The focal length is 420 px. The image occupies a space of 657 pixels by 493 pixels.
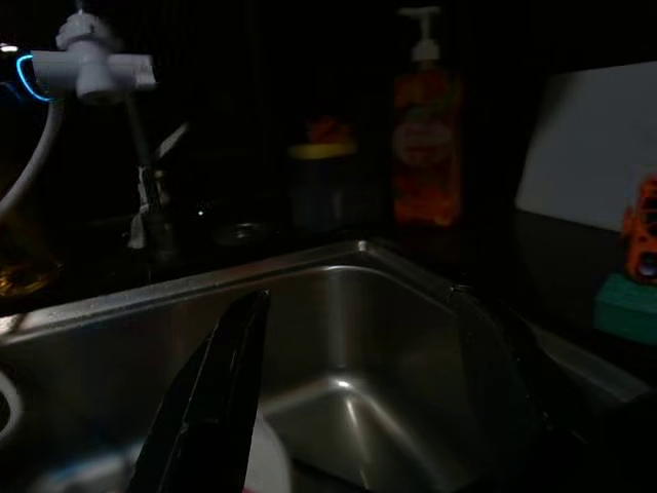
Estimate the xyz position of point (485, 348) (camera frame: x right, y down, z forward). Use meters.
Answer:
(0.033, 0.023, 0.088)

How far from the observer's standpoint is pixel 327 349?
0.563 metres

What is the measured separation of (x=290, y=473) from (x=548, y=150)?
1.703ft

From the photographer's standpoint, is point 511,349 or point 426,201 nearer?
point 511,349

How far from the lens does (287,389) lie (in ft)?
1.811

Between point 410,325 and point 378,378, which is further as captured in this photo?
point 378,378

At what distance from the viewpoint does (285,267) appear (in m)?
0.539

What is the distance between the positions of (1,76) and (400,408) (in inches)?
22.72

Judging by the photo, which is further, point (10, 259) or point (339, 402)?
point (339, 402)

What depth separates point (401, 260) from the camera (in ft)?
1.664

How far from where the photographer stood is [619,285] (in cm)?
32.1

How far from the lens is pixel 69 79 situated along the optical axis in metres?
0.314

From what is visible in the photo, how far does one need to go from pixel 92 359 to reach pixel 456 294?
0.477 meters

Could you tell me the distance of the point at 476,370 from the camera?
9.1 cm

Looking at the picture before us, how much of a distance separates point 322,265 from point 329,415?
0.192 meters

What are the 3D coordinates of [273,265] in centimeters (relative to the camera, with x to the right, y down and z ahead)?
(-7.3, 3.3, 53.7)

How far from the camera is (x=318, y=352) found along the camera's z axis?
0.560 meters
